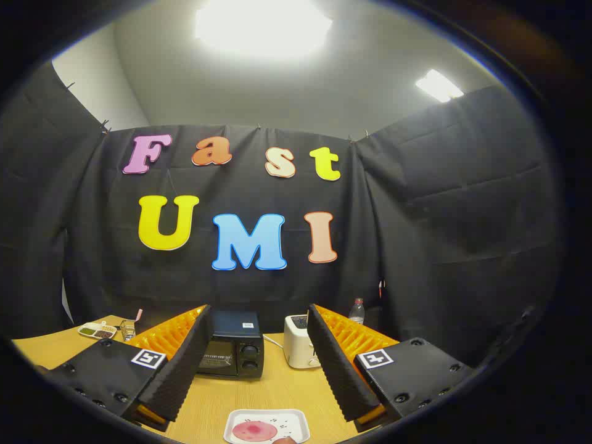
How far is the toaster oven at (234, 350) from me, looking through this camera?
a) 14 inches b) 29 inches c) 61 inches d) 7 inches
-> a
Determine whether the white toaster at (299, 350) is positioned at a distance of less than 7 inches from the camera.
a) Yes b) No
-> b
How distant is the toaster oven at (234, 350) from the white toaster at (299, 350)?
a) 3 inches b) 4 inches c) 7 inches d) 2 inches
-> c
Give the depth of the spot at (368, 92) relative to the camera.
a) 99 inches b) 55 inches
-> b
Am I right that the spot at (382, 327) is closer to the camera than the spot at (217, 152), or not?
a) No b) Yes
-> b
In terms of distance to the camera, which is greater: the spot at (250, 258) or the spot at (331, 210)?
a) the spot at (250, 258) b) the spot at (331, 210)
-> b
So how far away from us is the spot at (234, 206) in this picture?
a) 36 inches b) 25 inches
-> a
